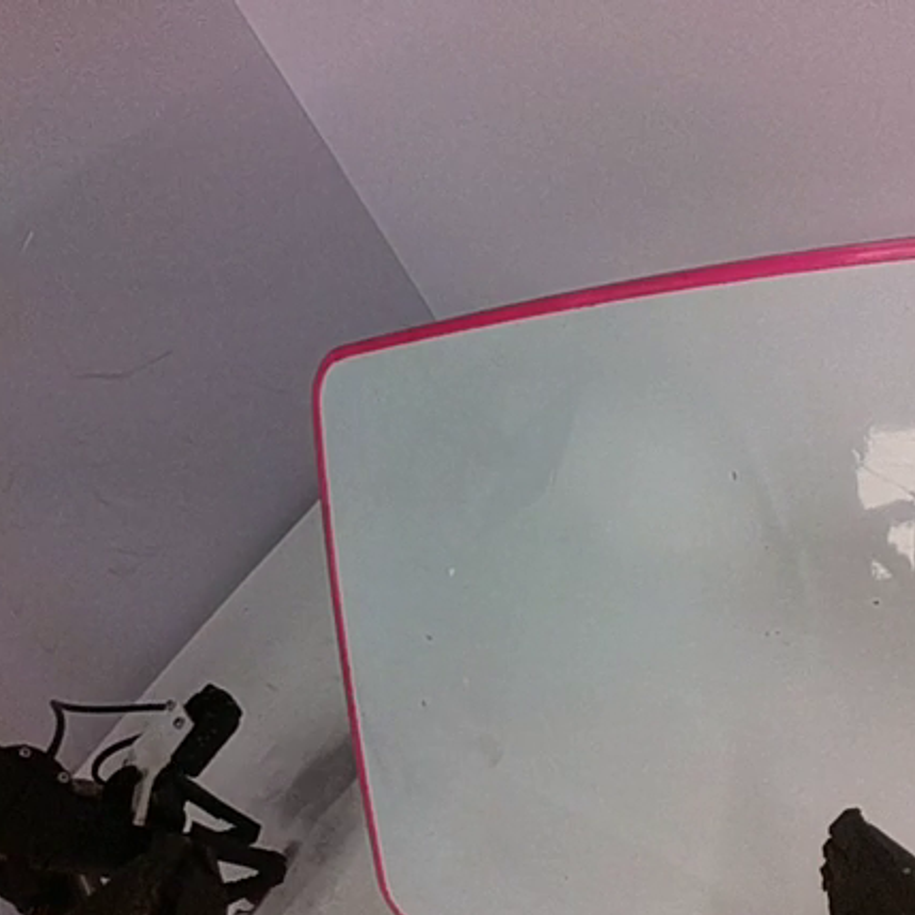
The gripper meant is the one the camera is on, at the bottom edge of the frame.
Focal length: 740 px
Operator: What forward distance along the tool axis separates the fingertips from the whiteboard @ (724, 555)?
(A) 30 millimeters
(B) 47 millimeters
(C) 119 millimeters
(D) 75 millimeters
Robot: C
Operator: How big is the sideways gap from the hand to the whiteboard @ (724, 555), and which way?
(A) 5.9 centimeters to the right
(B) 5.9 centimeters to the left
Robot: A
